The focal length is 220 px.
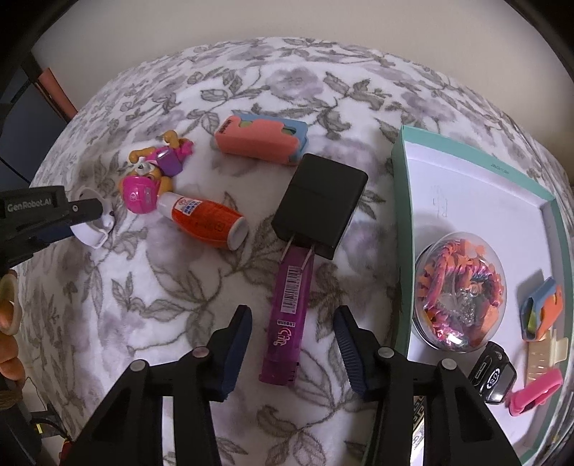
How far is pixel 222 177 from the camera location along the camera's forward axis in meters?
0.160

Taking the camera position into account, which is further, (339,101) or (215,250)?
(339,101)

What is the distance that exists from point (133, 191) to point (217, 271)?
89 mm

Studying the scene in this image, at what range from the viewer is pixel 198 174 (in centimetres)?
16.3

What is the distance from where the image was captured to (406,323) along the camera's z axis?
3.72 inches

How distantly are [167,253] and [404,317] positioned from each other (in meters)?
0.159

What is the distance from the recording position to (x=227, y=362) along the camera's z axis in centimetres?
7.4

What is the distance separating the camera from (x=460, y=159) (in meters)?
0.133

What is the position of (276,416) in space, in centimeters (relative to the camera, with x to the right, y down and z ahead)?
(-0.9, 10.0, 10.8)

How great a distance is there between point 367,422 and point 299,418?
4.3 centimetres

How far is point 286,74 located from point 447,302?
0.920 ft

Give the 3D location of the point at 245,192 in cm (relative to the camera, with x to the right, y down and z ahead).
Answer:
(-3.3, -4.4, 15.4)

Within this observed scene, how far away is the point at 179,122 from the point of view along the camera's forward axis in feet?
0.628

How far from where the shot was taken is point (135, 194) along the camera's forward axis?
12.8cm

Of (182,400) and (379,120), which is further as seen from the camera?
(379,120)

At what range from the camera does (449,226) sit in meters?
0.132

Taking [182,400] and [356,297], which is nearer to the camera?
[182,400]
